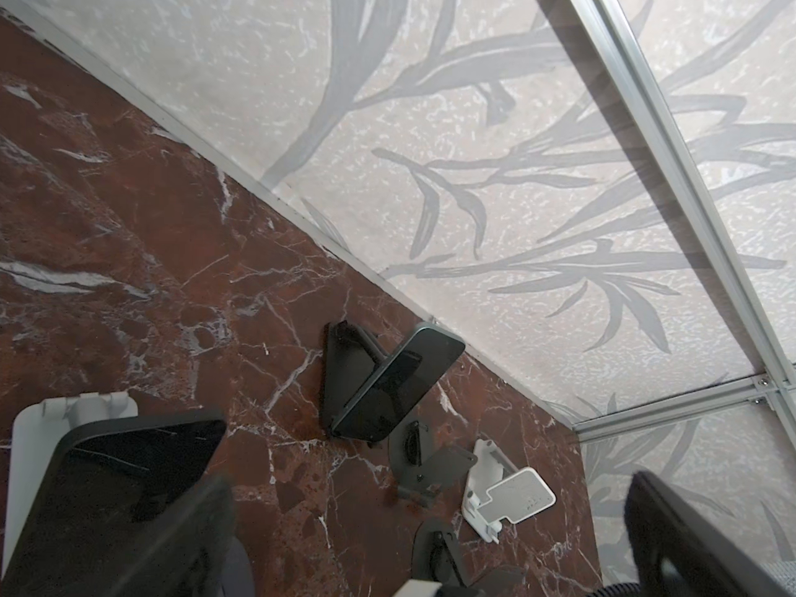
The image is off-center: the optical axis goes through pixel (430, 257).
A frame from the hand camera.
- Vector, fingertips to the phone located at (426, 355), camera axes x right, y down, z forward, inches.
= (-0.1, 1.4, 12.1)
